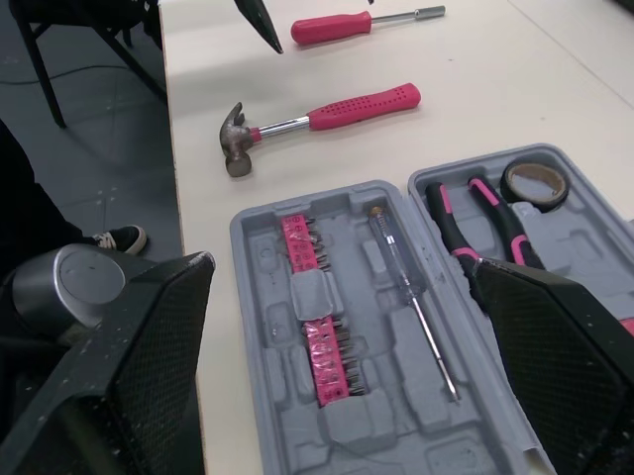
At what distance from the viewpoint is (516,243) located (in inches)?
9.64

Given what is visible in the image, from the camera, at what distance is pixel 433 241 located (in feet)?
0.823

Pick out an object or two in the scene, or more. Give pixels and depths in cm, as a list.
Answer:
- pink screwdriver [337,27]: 41.6 cm

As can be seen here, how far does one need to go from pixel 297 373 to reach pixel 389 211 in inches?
4.89

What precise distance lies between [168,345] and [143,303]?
0.41 inches

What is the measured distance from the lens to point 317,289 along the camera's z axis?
239 mm

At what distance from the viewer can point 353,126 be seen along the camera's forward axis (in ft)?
1.132

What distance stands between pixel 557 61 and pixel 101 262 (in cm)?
48.1

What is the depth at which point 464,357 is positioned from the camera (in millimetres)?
209

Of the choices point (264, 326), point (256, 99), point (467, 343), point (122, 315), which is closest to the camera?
point (122, 315)

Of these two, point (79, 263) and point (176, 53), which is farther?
point (176, 53)

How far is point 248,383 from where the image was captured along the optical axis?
0.228m

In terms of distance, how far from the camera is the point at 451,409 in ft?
0.656

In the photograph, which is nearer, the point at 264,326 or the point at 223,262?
the point at 264,326

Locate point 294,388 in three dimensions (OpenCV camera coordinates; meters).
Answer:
(-0.013, 0.081, 0.213)

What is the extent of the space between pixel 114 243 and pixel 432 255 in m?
1.118

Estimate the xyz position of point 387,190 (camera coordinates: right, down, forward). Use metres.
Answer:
(0.049, -0.035, 0.273)

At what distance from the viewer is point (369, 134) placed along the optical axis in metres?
0.337
